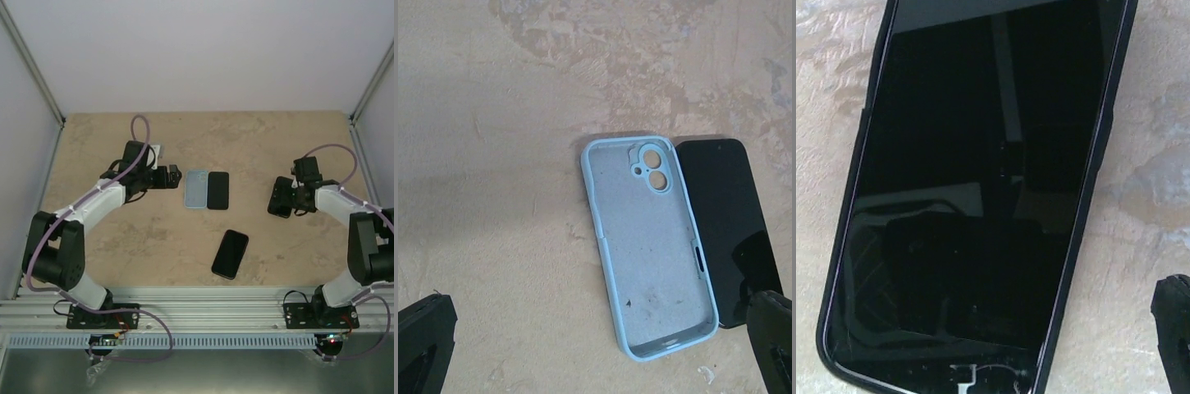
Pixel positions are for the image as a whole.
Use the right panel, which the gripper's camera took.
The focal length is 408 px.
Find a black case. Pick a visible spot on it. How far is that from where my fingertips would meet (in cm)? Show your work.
Where the fingertips would meet: at (970, 297), depth ≈ 9.6 cm
Black case: at (988, 160), depth ≈ 12.4 cm
Forward = object depth − fingertip depth = 12.4 − 9.6 = 2.8 cm
Right of the fingertips ≈ 0.6 cm
Down from the fingertips ≈ -3.2 cm
Distance = √(forward² + right² + down²) = √(2.8² + 0.6² + (-3.2)²) = 4.3 cm
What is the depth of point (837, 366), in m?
0.135
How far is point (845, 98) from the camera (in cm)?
14.5
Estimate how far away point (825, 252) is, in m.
0.146
